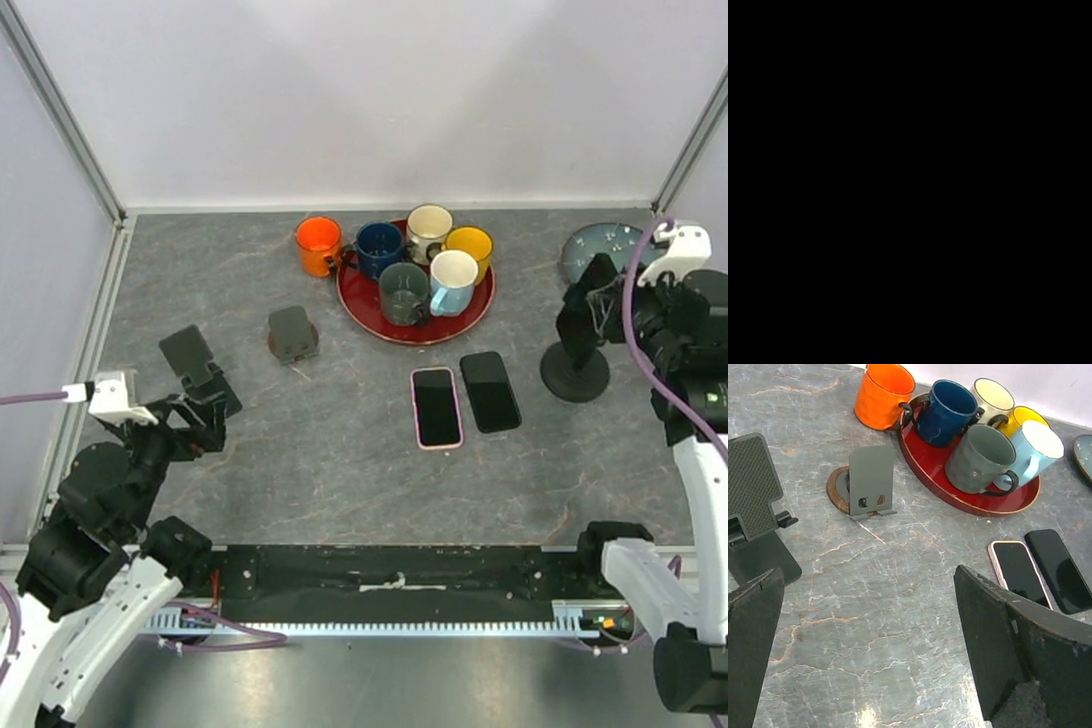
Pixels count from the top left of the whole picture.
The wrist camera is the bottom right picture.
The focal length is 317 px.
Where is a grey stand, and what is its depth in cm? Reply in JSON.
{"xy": [872, 481], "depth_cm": 43.5}
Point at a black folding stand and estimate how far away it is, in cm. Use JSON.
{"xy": [740, 495], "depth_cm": 29.6}
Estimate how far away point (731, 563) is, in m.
0.364
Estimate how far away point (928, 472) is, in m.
0.552
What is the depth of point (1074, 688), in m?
0.062
